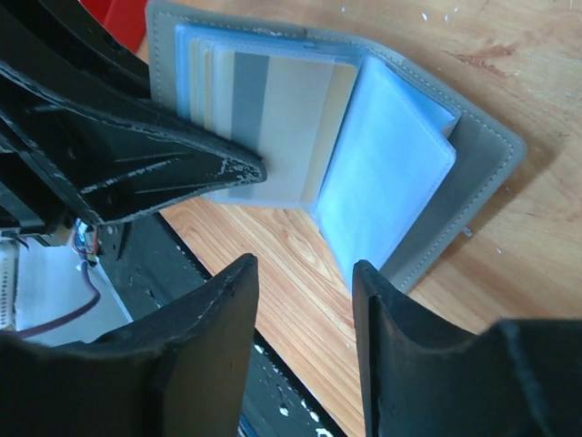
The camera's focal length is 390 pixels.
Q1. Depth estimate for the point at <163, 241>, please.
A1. 0.358 m

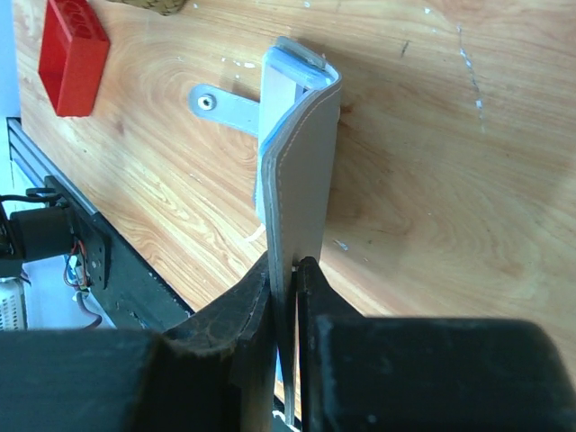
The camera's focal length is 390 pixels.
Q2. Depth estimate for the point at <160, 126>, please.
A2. 0.327 m

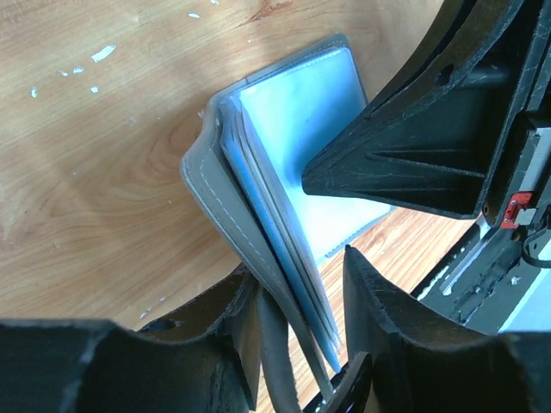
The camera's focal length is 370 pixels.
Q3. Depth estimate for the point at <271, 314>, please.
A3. 0.124 m

